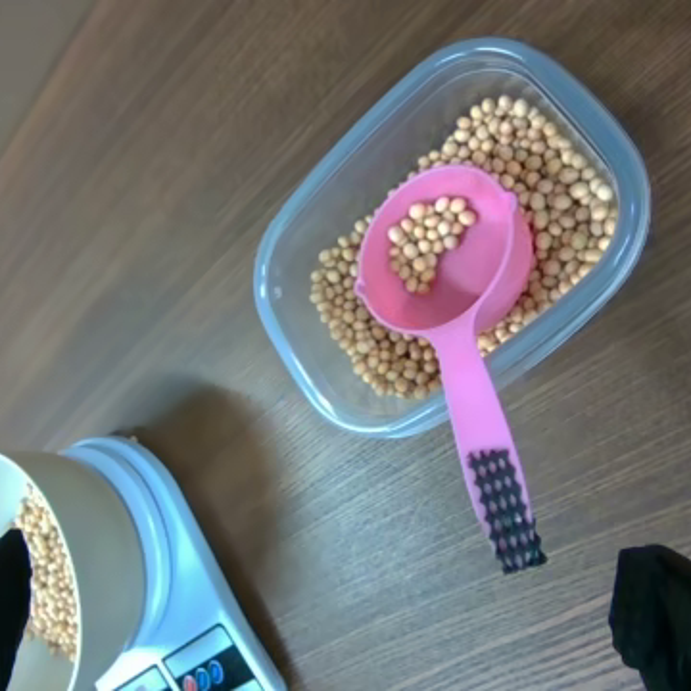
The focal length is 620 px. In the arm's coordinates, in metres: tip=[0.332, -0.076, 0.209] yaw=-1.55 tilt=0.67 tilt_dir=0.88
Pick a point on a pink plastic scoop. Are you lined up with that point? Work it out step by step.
Pink plastic scoop: at (488, 452)
Going straight down, the gripper lands at: (581, 415)
Offset right in the image ~ -0.017 m
Offset up in the image ~ -0.005 m
Image right, in the arm's axes = (cos(yaw), sin(yaw)) = (cos(-1.55), sin(-1.55)) = (0.021, -1.000)
Image up, in the arm's axes = (-sin(yaw), cos(yaw)) = (1.000, 0.021)
Move = offset right * image right + offset up * image up = -0.017 * (0.021, -1.000) + (-0.005) * (1.000, 0.021) = (-0.005, 0.017) m
Target = tip + move = (0.332, -0.076) + (-0.005, 0.017) = (0.327, -0.059) m
Length of the move = sqrt((-0.005)**2 + 0.017**2) = 0.018 m
Lined up (within 0.02 m)? 0.018 < 0.02, so yes
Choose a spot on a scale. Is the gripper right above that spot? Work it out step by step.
Scale: at (194, 651)
Going straight down, the gripper lands at: (581, 415)
Offset right in the image ~ -0.225 m
Offset up in the image ~ -0.164 m
Image right, in the arm's axes = (cos(yaw), sin(yaw)) = (cos(-1.55), sin(-1.55)) = (0.021, -1.000)
Image up, in the arm's axes = (-sin(yaw), cos(yaw)) = (1.000, 0.021)
Move = offset right * image right + offset up * image up = -0.225 * (0.021, -1.000) + (-0.164) * (1.000, 0.021) = (-0.169, 0.222) m
Target = tip + move = (0.332, -0.076) + (-0.169, 0.222) = (0.163, 0.146) m
Length of the move = sqrt((-0.169)**2 + 0.222**2) = 0.279 m
Lined up (within 0.02 m)? 0.279 >= 0.02, so no
